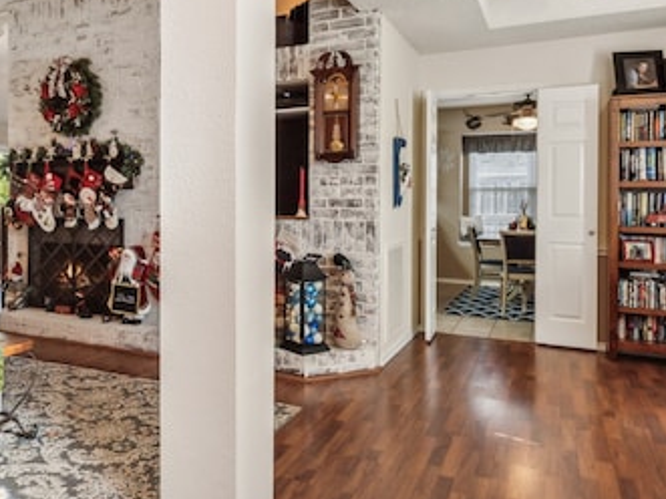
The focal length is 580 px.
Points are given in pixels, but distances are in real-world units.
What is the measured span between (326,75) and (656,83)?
8.27 ft

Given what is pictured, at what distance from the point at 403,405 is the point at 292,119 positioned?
7.73ft

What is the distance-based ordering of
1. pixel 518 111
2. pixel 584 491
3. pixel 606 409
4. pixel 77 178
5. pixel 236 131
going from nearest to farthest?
1. pixel 236 131
2. pixel 584 491
3. pixel 606 409
4. pixel 77 178
5. pixel 518 111

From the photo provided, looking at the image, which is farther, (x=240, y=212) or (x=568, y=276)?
(x=568, y=276)

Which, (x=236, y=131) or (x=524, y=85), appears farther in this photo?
(x=524, y=85)

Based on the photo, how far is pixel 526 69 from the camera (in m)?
5.20

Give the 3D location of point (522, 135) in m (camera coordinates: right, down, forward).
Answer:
(2.49, -1.59, 8.44)

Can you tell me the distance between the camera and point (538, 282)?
5233 mm

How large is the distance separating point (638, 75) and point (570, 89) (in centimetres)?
45

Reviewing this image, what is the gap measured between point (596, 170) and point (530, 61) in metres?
1.05

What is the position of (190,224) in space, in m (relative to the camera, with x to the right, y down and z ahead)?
(-0.48, -0.09, 1.88)

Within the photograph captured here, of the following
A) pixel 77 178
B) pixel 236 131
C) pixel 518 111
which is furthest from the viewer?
pixel 518 111

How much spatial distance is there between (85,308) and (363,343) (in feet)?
7.34

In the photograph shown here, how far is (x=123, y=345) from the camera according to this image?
14.2 feet

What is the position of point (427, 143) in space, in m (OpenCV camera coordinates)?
(0.76, -0.92, 5.10)

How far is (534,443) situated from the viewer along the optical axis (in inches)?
124

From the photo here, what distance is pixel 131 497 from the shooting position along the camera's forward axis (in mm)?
2235

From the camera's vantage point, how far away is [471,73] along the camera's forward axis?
5316 mm

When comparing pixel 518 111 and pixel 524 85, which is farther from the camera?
pixel 518 111

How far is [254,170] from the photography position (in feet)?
6.36

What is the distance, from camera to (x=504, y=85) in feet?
17.1

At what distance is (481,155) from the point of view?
862 centimetres

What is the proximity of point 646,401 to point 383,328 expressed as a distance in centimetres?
157
